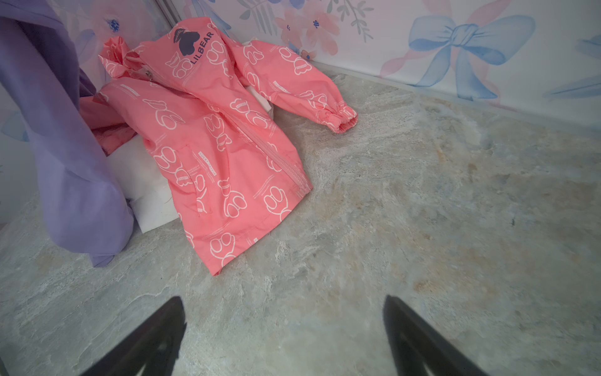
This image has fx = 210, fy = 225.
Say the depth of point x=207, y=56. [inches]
14 in.
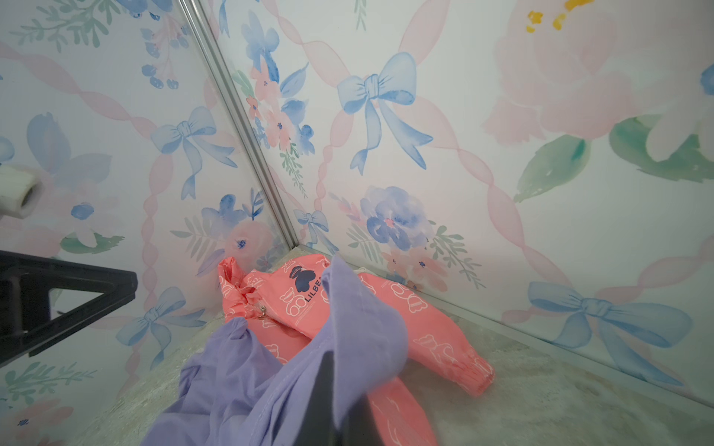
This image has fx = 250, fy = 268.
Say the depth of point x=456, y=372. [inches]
13 in.
